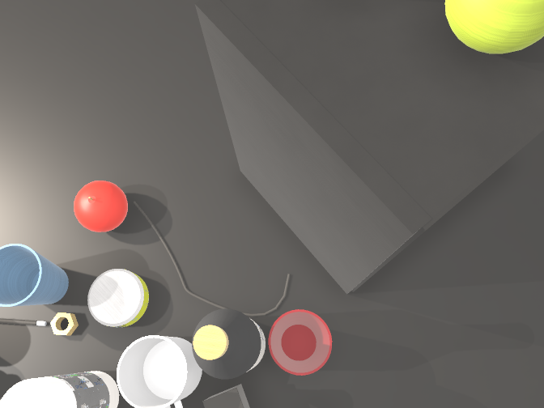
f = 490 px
What depth does the camera see the pen located at (4, 320) at? Round it. -> I'd say 29 in.
What's the z-distance of the nut located at (58, 320) from the camera? Round it. -> About 29 in.
Depth-wise, the surface at (51, 20) or the bottle located at (234, 343): which comes first? -> The bottle located at (234, 343) is closer.
Depth order question: does the surface at (337, 94) come after the surface at (289, 366) going away from the camera? -> No.
what's the gap in depth from the cup located at (299, 342) to the surface at (37, 56)
Round it. -> It's 6 in deeper.
